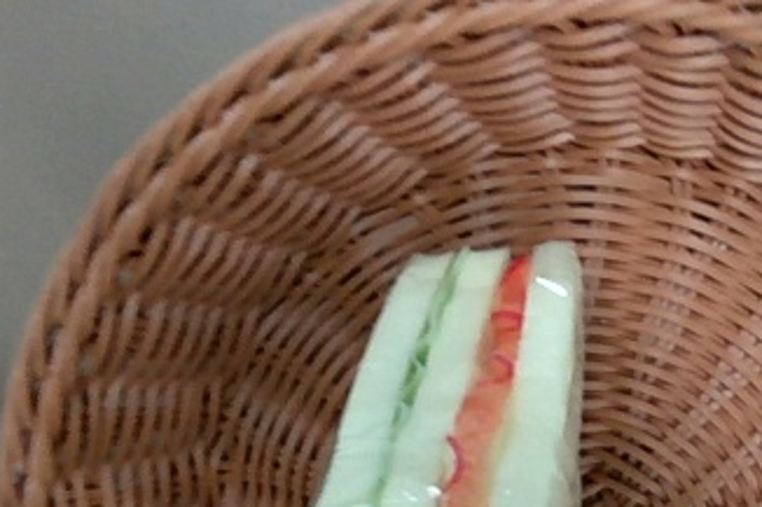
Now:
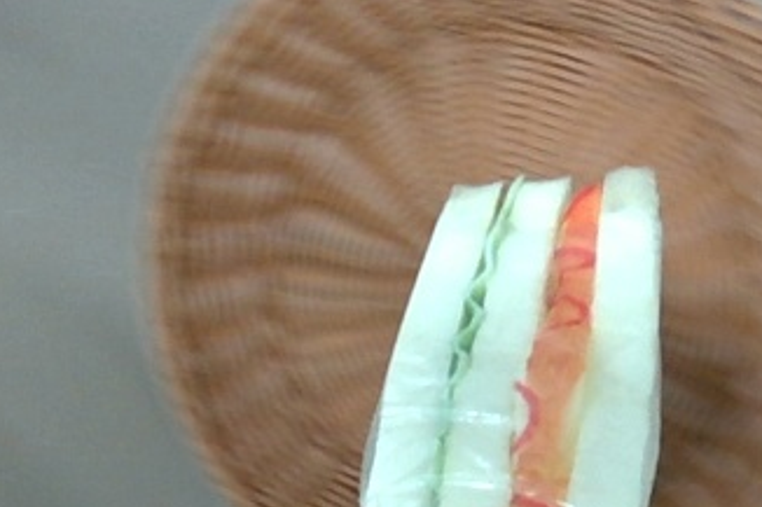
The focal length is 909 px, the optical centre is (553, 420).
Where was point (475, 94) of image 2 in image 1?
[646, 260]
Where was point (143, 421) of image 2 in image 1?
out of view
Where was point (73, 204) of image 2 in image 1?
out of view
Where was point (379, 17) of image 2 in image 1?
[563, 103]
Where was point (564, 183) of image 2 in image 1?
moved
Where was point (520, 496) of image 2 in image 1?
moved
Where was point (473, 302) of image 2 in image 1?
moved
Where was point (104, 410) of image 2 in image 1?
out of view
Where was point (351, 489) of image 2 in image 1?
out of view
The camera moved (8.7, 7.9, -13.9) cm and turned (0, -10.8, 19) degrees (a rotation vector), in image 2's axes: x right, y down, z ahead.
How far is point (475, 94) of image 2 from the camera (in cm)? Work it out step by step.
Same point in image 1: (646, 260)
Lens distortion: small
Corrected for the turn = (646, 260) rotated by (0, 10.8, -19) degrees = (761, 204)
Disparity in x = 761 - 475 = 286 px
Pixels from centre = 761 - 553 = 208 px
Depth = (focal length * move right - pixels from centre * move ahead) / disparity = (909 * 8.7 - 208 * (-13.9)) / 286 = (7908.3 - (-2891.2)) / 286 = 10799.5 / 286 = 37.8 cm
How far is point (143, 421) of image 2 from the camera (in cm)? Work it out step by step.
Same point in image 1: out of view, so can't triangulate
Depth ≈ 45.4 cm
